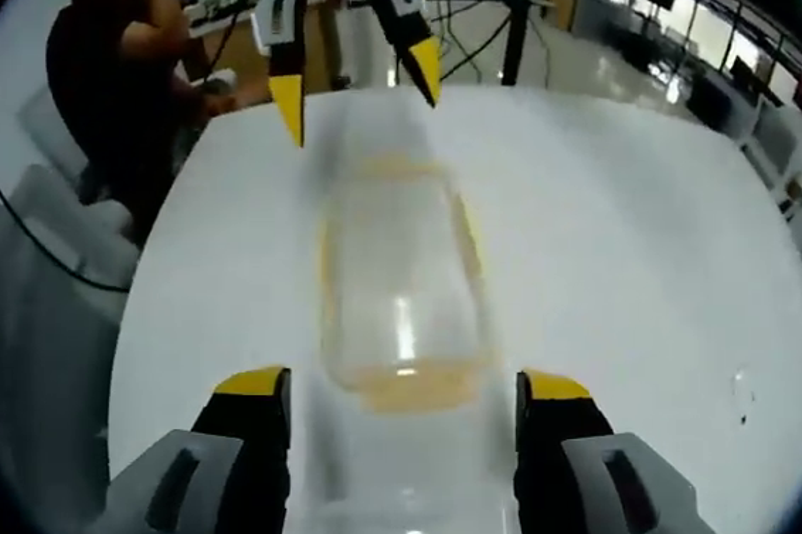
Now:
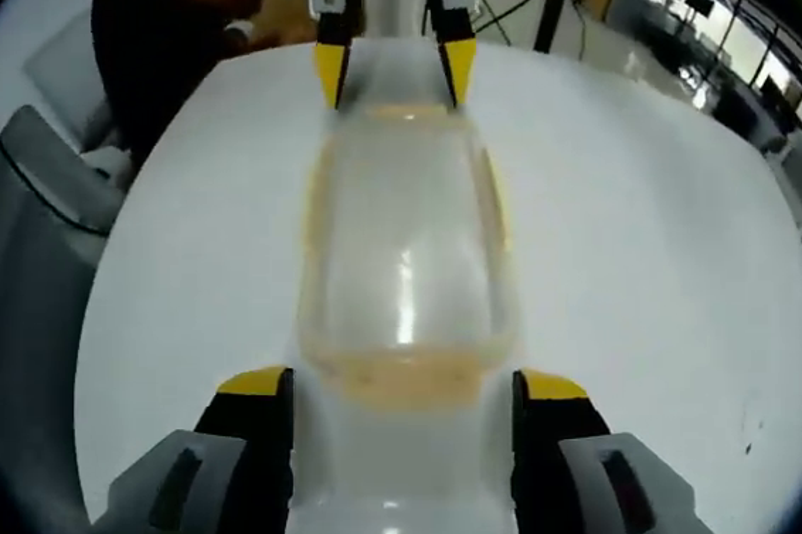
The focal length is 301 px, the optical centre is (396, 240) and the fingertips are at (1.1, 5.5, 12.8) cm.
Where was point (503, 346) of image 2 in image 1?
[487, 360]
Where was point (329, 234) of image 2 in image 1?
[341, 275]
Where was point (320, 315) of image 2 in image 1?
[338, 343]
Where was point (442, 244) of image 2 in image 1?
[430, 275]
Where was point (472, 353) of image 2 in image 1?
[462, 364]
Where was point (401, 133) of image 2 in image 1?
[383, 182]
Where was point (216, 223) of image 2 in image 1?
[234, 273]
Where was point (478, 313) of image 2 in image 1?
[466, 332]
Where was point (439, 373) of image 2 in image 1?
[437, 382]
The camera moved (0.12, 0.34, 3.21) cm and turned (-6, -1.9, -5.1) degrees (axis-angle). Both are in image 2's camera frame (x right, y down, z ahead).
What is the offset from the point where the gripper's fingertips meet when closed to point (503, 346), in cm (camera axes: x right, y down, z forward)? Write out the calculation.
Same point in image 1: (487, 360)
Lens distortion: too large to triangulate
Depth ≈ 13.8 cm
Right of the camera ≈ 5.4 cm
Down from the camera ≈ 5.3 cm
Offset = (right, down, depth) − fingertips = (5.4, 5.3, 13.8) − (1.1, 5.5, 12.8) = (4.3, -0.2, 1.0) cm
Would closing now pinch that exact spot? maybe
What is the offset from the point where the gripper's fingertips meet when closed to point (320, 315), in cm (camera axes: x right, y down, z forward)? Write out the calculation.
Same point in image 1: (338, 343)
Lens distortion: too large to triangulate
Depth ≈ 14.8 cm
Right of the camera ≈ -3.9 cm
Down from the camera ≈ 3.8 cm
Offset = (right, down, depth) − fingertips = (-3.9, 3.8, 14.8) − (1.1, 5.5, 12.8) = (-5.0, -1.7, 2.0) cm
Would closing now pinch that exact spot? no
